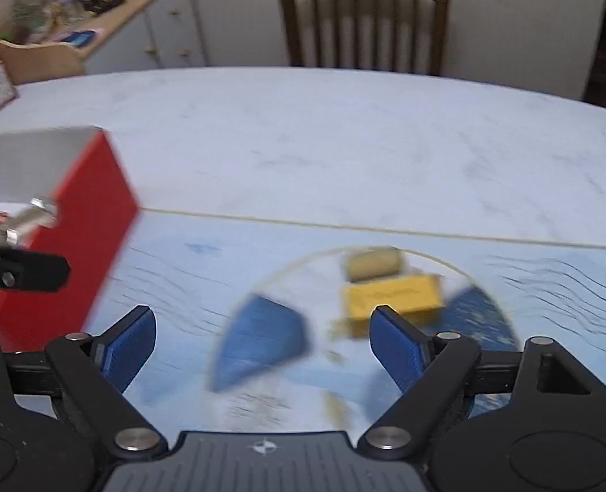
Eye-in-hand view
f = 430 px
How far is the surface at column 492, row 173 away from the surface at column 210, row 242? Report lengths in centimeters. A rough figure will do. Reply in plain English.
The direct distance between the surface at column 492, row 173 and the surface at column 210, row 242 works out to 31 centimeters.
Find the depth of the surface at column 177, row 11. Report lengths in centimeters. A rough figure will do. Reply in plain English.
The range from the camera to the surface at column 177, row 11 is 102 centimeters.
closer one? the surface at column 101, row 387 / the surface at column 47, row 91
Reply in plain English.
The surface at column 101, row 387 and the surface at column 47, row 91 differ in depth, and the closer of them is the surface at column 101, row 387.
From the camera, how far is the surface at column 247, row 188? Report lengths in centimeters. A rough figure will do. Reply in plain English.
Relative to the camera, the surface at column 247, row 188 sits at a depth of 44 centimeters.
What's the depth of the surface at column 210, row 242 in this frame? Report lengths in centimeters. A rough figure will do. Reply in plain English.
The camera is separated from the surface at column 210, row 242 by 40 centimeters.
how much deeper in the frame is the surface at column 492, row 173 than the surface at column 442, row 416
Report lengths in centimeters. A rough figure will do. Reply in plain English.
The surface at column 492, row 173 sits deeper in the scene than the surface at column 442, row 416, by 36 centimeters.
